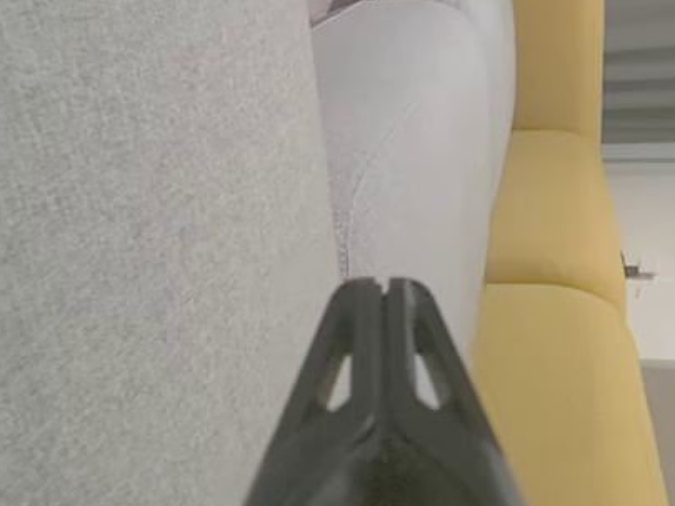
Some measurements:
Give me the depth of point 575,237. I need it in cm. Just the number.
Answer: 192.1
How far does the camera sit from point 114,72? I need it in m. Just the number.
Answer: 0.221
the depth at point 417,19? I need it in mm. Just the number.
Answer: 1309
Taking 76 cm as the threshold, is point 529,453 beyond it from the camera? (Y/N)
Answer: Y
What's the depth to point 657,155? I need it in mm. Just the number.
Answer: 3451
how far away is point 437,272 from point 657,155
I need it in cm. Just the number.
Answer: 288.4
